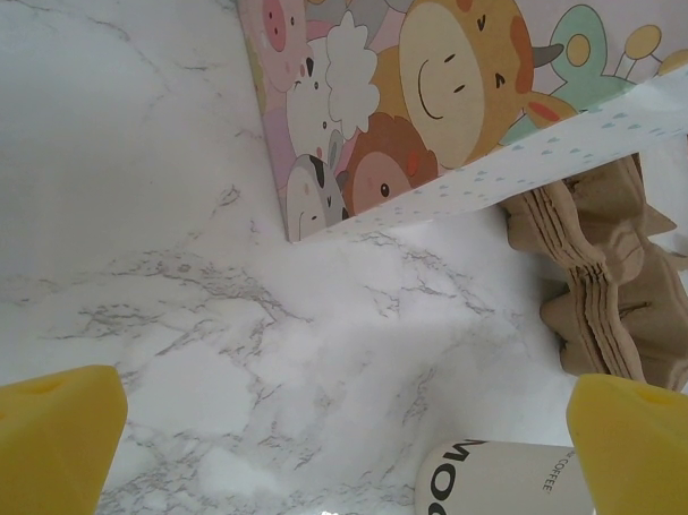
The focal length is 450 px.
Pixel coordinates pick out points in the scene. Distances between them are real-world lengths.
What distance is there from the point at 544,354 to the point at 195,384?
26.5cm

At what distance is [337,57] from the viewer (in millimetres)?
182

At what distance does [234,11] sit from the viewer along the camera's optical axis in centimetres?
25.1

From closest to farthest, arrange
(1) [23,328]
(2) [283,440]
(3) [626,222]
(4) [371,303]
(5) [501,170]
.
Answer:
(5) [501,170], (1) [23,328], (2) [283,440], (4) [371,303], (3) [626,222]

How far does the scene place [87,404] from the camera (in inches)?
3.25

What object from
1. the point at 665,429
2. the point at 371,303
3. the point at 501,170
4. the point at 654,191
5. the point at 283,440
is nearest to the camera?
the point at 665,429

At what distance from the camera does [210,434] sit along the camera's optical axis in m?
0.204

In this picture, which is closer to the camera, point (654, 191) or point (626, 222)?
point (626, 222)

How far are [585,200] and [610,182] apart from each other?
0.86 inches

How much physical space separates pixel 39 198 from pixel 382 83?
0.489ft

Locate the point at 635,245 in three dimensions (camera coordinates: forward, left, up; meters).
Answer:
(0.310, -0.205, 0.009)

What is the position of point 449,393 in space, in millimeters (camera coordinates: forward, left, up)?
(286, -68, -88)

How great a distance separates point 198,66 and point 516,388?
0.966 ft

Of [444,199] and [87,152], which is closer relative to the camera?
[444,199]

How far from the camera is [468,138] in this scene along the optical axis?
13.8 cm

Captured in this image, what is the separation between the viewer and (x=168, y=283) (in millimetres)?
206

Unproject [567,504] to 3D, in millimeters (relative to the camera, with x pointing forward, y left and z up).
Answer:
(177, -90, -100)

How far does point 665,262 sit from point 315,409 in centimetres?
28.6

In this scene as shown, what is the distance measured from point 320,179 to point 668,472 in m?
0.170

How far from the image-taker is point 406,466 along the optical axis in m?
0.258

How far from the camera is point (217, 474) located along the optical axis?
0.663ft

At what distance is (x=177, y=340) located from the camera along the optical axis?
8.01 inches
